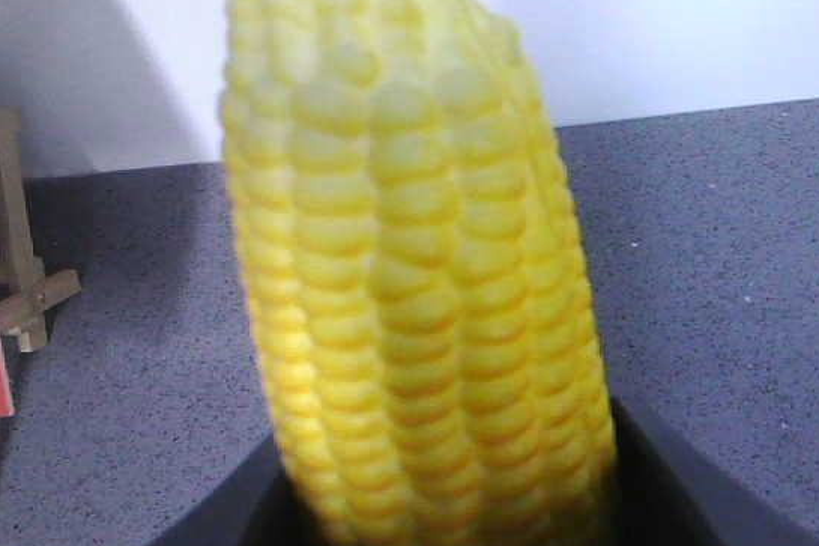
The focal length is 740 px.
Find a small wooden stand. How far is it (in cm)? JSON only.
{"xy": [35, 291], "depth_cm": 51.5}
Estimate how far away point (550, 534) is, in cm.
9.4
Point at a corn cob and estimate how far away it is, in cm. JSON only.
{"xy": [406, 226], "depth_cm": 8.0}
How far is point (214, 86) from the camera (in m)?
0.530
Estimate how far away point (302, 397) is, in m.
0.088
